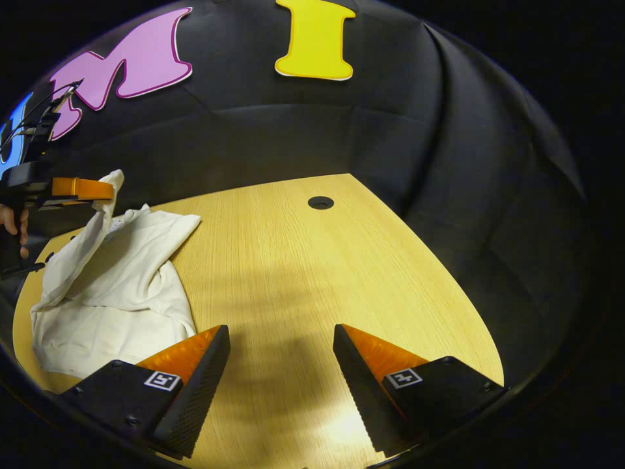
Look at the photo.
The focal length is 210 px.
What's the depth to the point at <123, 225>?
around 359 mm
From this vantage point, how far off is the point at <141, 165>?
around 333 mm
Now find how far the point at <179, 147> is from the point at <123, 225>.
around 265 mm
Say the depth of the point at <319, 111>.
around 397 mm
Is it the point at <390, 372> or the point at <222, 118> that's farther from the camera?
the point at <222, 118>
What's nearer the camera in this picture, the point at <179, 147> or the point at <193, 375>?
the point at <193, 375>
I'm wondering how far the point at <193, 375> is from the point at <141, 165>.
around 496 mm
